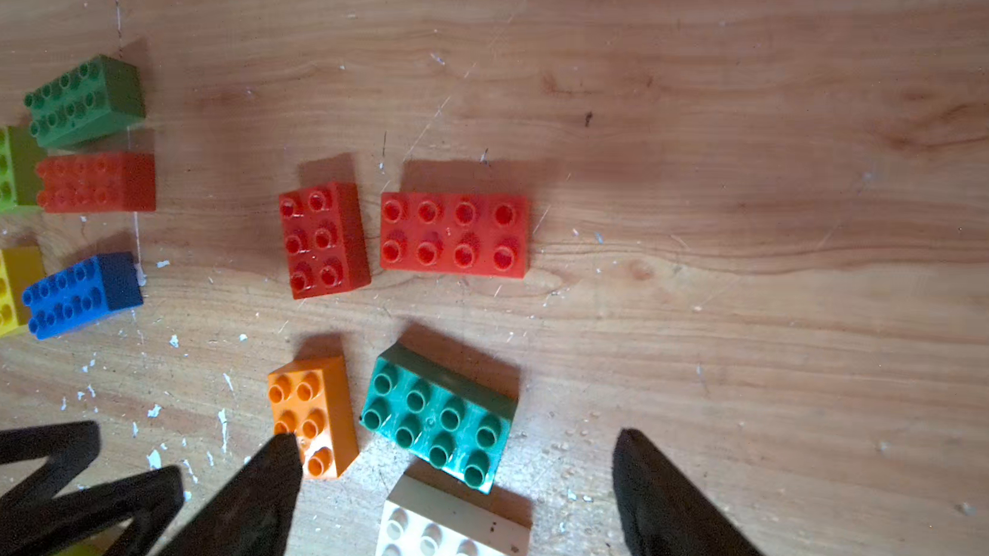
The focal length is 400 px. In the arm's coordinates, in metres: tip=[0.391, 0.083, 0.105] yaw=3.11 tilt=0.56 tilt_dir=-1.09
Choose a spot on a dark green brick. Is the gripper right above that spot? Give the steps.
Dark green brick: at (439, 421)
Going straight down, the gripper lands at: (519, 351)
Offset right in the picture ≈ -0.029 m
Offset up in the picture ≈ -0.024 m
Picture right, in the arm's axes = (cos(yaw), sin(yaw)) = (cos(3.11), sin(3.11)) = (-1.000, 0.032)
Picture up, in the arm's axes = (-sin(yaw), cos(yaw)) = (-0.032, -1.000)
Move = offset right × picture right + offset up × picture up = -0.029 × (-1.000, 0.032) + (-0.024) × (-0.032, -1.000) = (0.030, 0.023) m
Goal = tip + move = (0.391, 0.083) + (0.030, 0.023) = (0.421, 0.106) m
Length of the move = √(0.030² + 0.023²) = 0.038 m
Lined up (within 0.02 m)? 0.038 ≥ 0.02, so no
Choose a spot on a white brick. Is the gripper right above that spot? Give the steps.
White brick: at (450, 545)
Going straight down, the gripper lands at: (519, 351)
Offset right in the picture ≈ -0.027 m
Offset up in the picture ≈ -0.076 m
Picture right, in the arm's axes = (cos(yaw), sin(yaw)) = (cos(3.11), sin(3.11)) = (-1.000, 0.032)
Picture up, in the arm's axes = (-sin(yaw), cos(yaw)) = (-0.032, -1.000)
Move = offset right × picture right + offset up × picture up = -0.027 × (-1.000, 0.032) + (-0.076) × (-0.032, -1.000) = (0.029, 0.075) m
Goal = tip + move = (0.391, 0.083) + (0.029, 0.075) = (0.420, 0.158) m
Length of the move = √(0.029² + 0.075²) = 0.080 m
Lined up (within 0.02 m)? 0.080 ≥ 0.02, so no
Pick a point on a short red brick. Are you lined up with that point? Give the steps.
Short red brick: at (325, 239)
Going straight down, the gripper lands at: (519, 351)
Offset right in the picture ≈ -0.087 m
Offset up in the picture ≈ 0.045 m
Picture right, in the arm's axes = (cos(yaw), sin(yaw)) = (cos(3.11), sin(3.11)) = (-1.000, 0.032)
Picture up, in the arm's axes = (-sin(yaw), cos(yaw)) = (-0.032, -1.000)
Move = offset right × picture right + offset up × picture up = -0.087 × (-1.000, 0.032) + 0.045 × (-0.032, -1.000) = (0.086, -0.048) m
Goal = tip + move = (0.391, 0.083) + (0.086, -0.048) = (0.477, 0.035) m
Length of the move = √(0.086² + (-0.048)²) = 0.098 m
Lined up (within 0.02 m)? 0.098 ≥ 0.02, so no
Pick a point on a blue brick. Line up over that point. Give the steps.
Blue brick: at (80, 294)
Going straight down, the gripper lands at: (519, 351)
Offset right in the picture ≈ -0.257 m
Offset up in the picture ≈ 0.012 m
Picture right, in the arm's axes = (cos(yaw), sin(yaw)) = (cos(3.11), sin(3.11)) = (-1.000, 0.032)
Picture up, in the arm's axes = (-sin(yaw), cos(yaw)) = (-0.032, -1.000)
Move = offset right × picture right + offset up × picture up = -0.257 × (-1.000, 0.032) + 0.012 × (-0.032, -1.000) = (0.257, -0.020) m
Goal = tip + move = (0.391, 0.083) + (0.257, -0.020) = (0.648, 0.063) m
Length of the move = √(0.257² + (-0.020)²) = 0.258 m
Lined up already (within 0.02 m)? 0.258 ≥ 0.02, so no
